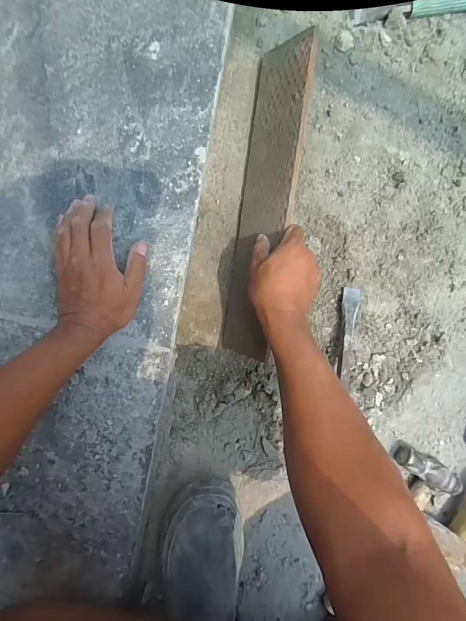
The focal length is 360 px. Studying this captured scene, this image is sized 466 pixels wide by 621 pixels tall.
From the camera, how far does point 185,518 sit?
44.1 centimetres

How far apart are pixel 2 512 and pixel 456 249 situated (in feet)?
2.255

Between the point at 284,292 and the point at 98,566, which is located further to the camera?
the point at 98,566

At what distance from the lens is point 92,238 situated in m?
0.382

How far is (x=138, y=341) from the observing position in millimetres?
429

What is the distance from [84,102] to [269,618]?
725 mm

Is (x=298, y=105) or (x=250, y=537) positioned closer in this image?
(x=298, y=105)

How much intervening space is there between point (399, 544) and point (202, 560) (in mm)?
280

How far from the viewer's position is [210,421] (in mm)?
511

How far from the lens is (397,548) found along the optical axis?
242mm

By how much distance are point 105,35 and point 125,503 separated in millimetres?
550

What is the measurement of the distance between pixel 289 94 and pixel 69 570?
659mm

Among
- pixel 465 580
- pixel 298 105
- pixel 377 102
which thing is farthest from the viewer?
pixel 465 580

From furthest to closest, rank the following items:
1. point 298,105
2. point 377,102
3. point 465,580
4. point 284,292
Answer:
1. point 465,580
2. point 377,102
3. point 298,105
4. point 284,292

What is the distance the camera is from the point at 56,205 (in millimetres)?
423

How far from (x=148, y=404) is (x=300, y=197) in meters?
0.340

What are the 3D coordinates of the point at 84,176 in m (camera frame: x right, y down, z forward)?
(-0.173, -0.156, 0.418)

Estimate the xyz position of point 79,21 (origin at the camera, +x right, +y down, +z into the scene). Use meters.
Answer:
(-0.174, -0.328, 0.408)

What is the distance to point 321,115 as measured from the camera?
1.603 feet

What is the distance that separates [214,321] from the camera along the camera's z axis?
0.521 meters

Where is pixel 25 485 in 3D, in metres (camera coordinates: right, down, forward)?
(-0.262, 0.222, 0.454)

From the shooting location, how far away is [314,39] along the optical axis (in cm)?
41.6
